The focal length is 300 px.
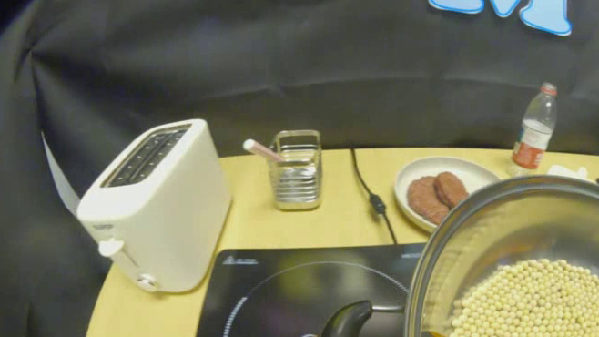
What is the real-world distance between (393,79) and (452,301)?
461 millimetres

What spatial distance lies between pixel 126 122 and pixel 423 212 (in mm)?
641

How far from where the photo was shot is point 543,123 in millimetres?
398

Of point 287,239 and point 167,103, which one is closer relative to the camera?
point 287,239

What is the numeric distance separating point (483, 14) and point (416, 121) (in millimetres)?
297

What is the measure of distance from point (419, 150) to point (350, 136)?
15.7 cm

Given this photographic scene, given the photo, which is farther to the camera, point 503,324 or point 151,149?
point 151,149

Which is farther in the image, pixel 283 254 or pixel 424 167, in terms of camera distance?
pixel 424 167

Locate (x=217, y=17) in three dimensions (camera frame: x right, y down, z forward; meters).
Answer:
(-0.163, -0.307, 0.442)

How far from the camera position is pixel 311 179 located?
1.547ft

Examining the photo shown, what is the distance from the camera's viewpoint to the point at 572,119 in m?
0.463

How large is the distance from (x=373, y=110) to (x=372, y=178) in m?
0.154

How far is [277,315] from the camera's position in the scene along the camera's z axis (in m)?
0.257

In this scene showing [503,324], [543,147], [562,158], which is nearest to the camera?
[503,324]

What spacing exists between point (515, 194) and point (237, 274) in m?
0.297

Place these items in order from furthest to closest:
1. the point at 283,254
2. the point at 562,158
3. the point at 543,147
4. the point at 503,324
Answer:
the point at 562,158 → the point at 543,147 → the point at 283,254 → the point at 503,324

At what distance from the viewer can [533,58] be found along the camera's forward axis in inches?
16.37

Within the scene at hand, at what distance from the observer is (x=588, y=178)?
17.10 inches

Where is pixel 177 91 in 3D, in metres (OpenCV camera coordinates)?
(-0.248, -0.178, 0.529)

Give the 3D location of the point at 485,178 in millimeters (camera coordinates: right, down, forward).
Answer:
(336, 11, 451)

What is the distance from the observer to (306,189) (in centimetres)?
46.8

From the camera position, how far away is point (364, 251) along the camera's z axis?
31.4 centimetres

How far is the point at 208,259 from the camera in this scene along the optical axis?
1.260 feet
